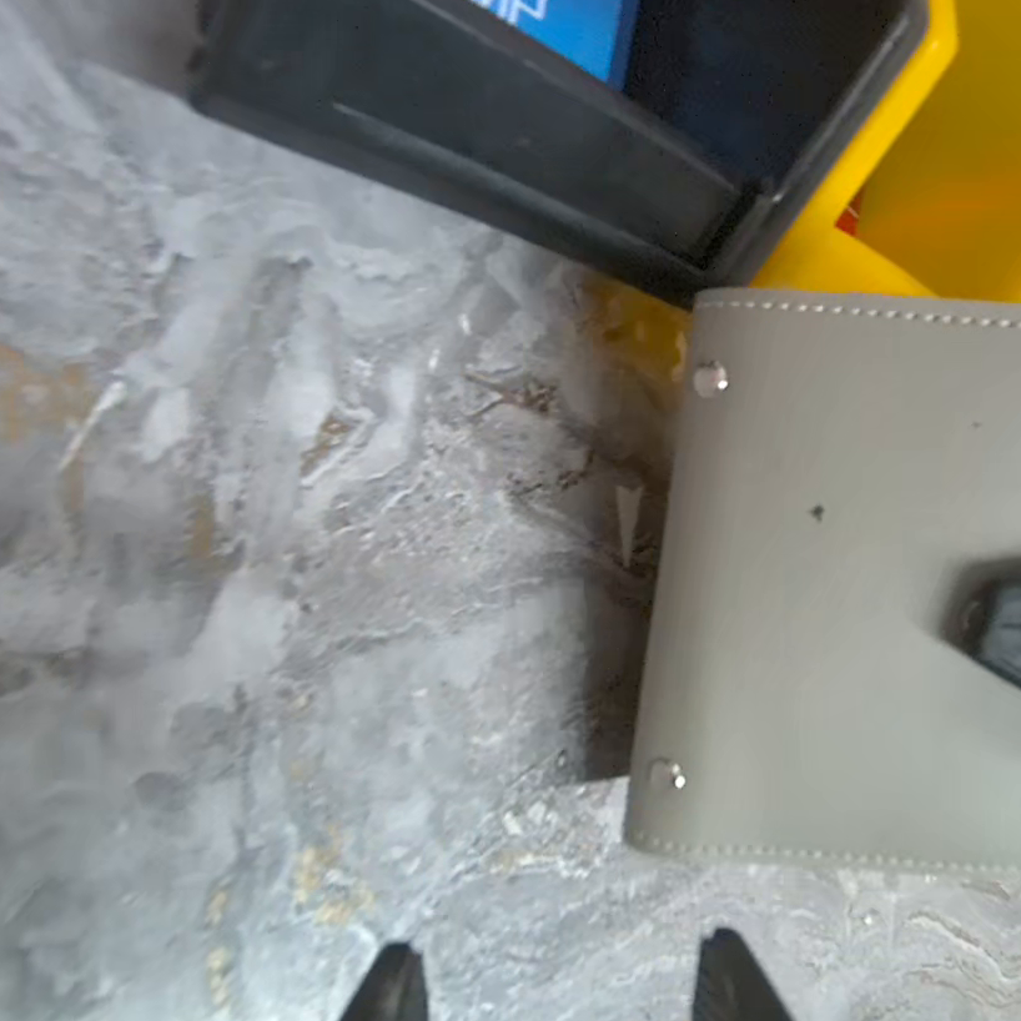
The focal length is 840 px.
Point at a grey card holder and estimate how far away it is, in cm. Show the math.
Position in the image: (903, 441)
Edge pixels: (876, 867), (955, 302)
Size in pixels = √((955 - 876)² + (867 - 302)²) = 570 px
Physical size ≈ 10.2 cm
Distance from the camera = focal length × physical size / size in pixels = 840 × 10.2 / 570 = 15.0 cm
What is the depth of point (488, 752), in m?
0.170
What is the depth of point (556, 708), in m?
0.184
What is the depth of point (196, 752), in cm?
13.1
